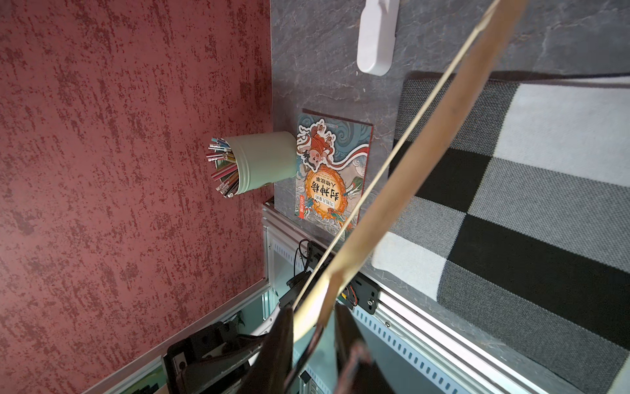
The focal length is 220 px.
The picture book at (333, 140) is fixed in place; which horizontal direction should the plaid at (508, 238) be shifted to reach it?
left
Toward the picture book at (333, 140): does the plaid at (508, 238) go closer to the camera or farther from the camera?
farther
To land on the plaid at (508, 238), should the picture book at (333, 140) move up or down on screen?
down
